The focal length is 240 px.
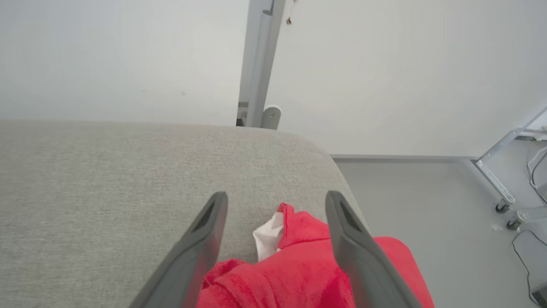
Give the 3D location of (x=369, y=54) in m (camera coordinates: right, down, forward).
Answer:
(0.228, -0.237, 0.578)

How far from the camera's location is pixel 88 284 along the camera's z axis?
0.587 feet

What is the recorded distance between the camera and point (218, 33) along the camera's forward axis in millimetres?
388

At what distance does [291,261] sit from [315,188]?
15.1cm

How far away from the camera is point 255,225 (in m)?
0.257

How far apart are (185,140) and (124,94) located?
0.606 feet

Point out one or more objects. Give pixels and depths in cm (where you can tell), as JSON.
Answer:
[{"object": "garment", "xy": [296, 278], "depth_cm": 17.6}, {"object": "floor", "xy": [412, 210]}]

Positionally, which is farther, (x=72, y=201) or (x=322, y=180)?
(x=322, y=180)

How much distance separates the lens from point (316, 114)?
67.5 centimetres

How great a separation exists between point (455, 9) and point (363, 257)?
27.90 inches

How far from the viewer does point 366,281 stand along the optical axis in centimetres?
6.6

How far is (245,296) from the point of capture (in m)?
0.155

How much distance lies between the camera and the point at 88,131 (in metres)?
0.303

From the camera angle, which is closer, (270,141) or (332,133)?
(270,141)

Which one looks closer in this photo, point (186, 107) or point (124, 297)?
point (124, 297)

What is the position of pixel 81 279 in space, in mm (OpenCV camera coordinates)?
(-151, 99, 180)

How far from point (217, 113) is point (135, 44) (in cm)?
18.5

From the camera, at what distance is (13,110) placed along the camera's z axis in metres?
0.377
